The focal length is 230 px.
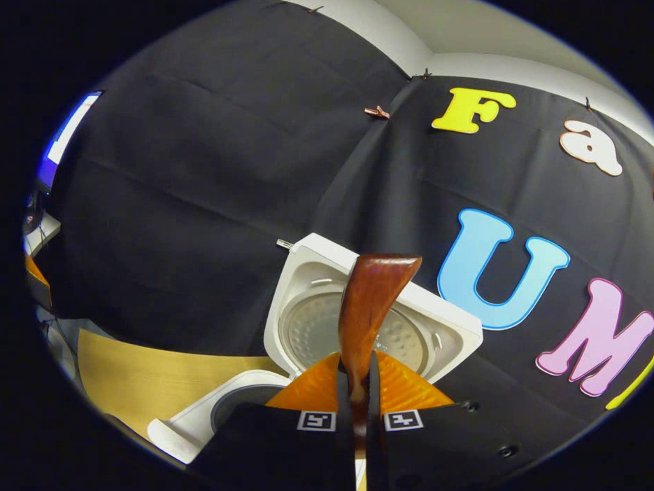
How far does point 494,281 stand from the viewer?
0.440m

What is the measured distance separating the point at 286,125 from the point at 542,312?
1.060 m

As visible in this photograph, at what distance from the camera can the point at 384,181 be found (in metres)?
0.679

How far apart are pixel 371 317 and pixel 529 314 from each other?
55.8cm

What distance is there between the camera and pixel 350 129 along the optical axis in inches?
30.45

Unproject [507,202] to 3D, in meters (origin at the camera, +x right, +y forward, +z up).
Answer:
(0.468, 0.439, 0.136)

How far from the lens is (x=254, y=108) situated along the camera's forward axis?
65.0 cm

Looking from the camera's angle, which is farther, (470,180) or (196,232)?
(196,232)

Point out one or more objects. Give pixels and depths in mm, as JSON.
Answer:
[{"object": "wooden spoon", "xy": [366, 309], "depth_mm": 92}]

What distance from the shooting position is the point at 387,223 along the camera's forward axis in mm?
641

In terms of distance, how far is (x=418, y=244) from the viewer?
59.1 centimetres

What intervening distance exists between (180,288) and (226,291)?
0.217 m

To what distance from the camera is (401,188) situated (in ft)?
2.107

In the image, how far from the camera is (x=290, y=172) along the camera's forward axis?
2.642 feet

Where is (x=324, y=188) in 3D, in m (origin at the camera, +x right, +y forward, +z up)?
(-0.012, 0.834, 0.248)

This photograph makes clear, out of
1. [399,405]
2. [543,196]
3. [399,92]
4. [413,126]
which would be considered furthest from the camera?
[399,92]

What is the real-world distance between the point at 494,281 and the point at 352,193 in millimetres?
543
